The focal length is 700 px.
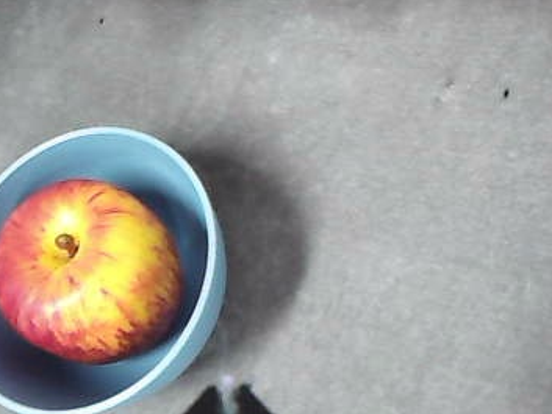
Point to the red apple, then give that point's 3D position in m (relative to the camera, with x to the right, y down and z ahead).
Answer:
(88,271), at (-0.071, 0.024, 0.263)

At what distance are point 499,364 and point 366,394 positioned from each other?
2.04 inches

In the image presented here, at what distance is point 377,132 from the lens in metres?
0.323

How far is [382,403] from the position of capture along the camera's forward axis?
278 mm

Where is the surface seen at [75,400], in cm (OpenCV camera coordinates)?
(-8.0, 7.7, 27.2)

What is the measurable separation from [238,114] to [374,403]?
0.153m

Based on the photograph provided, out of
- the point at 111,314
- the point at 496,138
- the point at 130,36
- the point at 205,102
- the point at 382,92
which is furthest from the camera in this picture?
the point at 130,36

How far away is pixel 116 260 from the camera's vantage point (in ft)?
0.867

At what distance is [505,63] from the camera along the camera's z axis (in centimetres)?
31.8

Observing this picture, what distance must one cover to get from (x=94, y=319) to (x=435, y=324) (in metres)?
0.135

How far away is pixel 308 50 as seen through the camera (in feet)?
1.146

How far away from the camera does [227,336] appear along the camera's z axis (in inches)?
12.12

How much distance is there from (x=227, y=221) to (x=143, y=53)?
0.366ft

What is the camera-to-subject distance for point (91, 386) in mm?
294

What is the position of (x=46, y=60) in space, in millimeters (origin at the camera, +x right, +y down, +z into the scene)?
(-129, -82, 397)

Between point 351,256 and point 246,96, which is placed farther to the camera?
point 246,96

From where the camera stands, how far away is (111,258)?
0.264 meters

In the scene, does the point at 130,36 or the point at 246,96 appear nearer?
the point at 246,96

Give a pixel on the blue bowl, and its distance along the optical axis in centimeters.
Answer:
[53,383], 28.7 centimeters
